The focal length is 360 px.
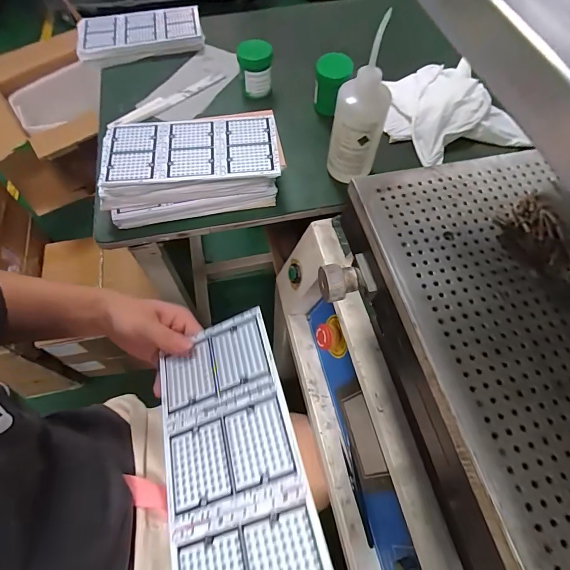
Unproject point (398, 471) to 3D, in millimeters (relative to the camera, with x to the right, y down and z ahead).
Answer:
(121, 198, 390)

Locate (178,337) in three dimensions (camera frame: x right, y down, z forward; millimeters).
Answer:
(-107, 53, 361)

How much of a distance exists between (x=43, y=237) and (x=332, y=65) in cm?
92.0

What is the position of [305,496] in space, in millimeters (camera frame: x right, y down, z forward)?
(14, 151, 260)

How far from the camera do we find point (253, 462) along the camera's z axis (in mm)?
283

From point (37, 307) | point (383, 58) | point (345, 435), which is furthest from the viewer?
point (383, 58)

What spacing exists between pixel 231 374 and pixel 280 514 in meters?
0.12

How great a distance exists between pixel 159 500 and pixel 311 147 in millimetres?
587

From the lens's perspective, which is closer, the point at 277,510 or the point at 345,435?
the point at 277,510

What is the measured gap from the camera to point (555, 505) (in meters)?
0.22

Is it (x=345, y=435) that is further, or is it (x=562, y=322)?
(x=345, y=435)

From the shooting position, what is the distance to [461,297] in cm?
28.0

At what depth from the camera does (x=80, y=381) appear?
1090 mm

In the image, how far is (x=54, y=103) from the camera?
1206mm

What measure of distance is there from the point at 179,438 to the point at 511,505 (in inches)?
9.61

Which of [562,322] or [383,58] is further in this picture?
[383,58]

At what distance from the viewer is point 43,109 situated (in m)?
1.22

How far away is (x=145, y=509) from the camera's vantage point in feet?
1.41

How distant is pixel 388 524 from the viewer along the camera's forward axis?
1.484 feet

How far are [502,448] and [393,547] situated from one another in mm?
304

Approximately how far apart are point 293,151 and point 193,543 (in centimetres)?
57.3

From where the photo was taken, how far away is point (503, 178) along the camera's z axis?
34.3 cm

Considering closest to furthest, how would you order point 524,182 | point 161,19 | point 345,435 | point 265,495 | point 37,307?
point 265,495, point 524,182, point 37,307, point 345,435, point 161,19
